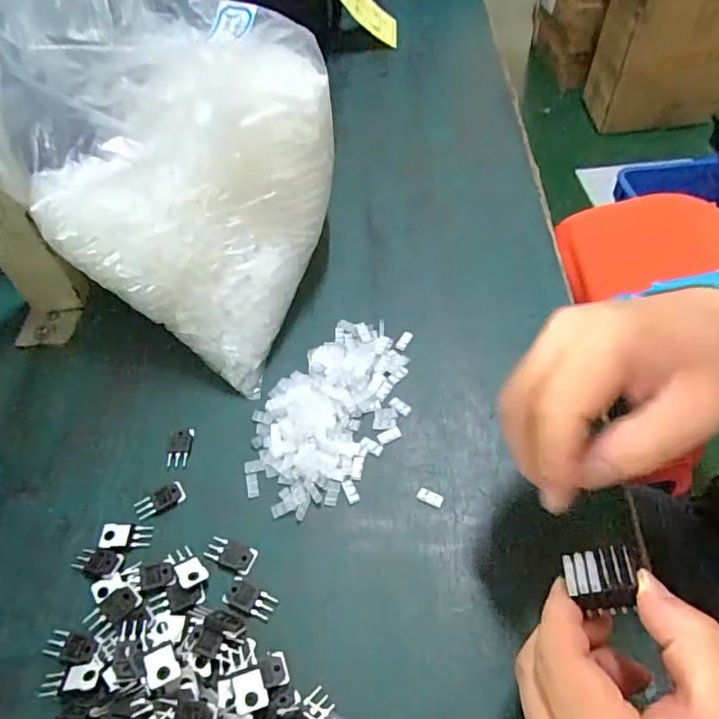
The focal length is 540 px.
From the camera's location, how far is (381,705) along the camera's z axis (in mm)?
255

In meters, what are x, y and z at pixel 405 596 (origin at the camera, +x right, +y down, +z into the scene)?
(0.025, 0.135, 0.292)

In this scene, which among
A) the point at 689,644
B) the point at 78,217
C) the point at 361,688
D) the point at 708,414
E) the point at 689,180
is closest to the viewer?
the point at 689,644

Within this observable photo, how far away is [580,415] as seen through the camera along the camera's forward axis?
0.730 feet

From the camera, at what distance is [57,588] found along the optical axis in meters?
0.304

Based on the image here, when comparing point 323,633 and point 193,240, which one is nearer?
point 323,633

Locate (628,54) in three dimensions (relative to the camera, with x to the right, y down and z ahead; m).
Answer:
(0.913, -1.023, 1.989)

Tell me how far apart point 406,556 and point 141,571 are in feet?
0.514

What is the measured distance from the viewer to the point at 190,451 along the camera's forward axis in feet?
1.187

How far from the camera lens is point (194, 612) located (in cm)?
28.6

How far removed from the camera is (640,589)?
0.718 feet

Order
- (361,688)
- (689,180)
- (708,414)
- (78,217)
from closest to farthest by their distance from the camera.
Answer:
(708,414) → (361,688) → (78,217) → (689,180)

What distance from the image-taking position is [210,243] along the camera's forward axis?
38.2 centimetres

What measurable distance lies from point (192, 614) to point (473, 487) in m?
0.182

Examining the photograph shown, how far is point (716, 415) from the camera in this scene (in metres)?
0.225

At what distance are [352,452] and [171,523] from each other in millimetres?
123

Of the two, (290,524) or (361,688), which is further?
(290,524)

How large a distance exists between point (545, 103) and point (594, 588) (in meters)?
2.342

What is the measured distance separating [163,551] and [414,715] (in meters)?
0.171

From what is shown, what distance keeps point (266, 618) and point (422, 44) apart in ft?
2.611

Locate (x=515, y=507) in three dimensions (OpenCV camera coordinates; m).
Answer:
(0.094, 0.092, 0.323)

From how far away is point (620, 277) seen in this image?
99.9 centimetres

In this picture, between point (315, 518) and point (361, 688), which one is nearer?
point (361, 688)
